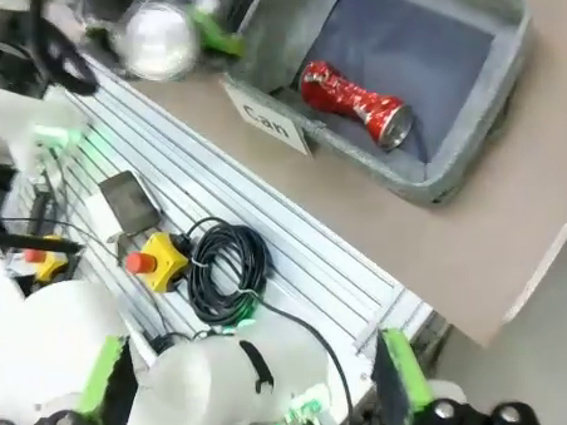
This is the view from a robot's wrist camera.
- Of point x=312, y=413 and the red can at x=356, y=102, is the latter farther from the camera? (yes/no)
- no
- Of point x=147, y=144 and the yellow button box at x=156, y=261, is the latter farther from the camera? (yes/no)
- no
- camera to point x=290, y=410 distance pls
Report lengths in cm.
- 55.6 centimetres
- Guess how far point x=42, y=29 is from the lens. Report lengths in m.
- 0.342 metres
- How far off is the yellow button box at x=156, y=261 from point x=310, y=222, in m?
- 0.267 metres
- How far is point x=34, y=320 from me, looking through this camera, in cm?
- 34.5 centimetres
